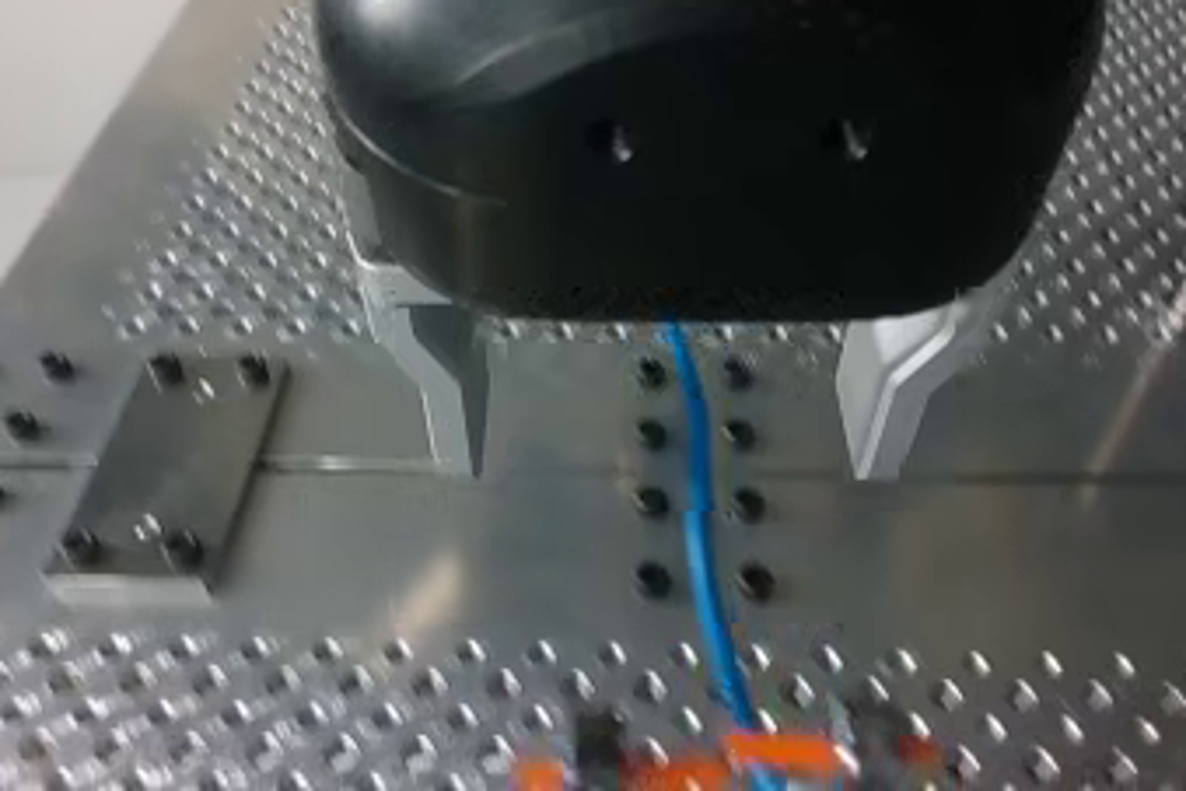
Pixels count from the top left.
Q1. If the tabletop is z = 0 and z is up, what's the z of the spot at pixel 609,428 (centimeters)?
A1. ~0.0 centimetres

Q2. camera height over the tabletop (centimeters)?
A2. ~26.1 centimetres

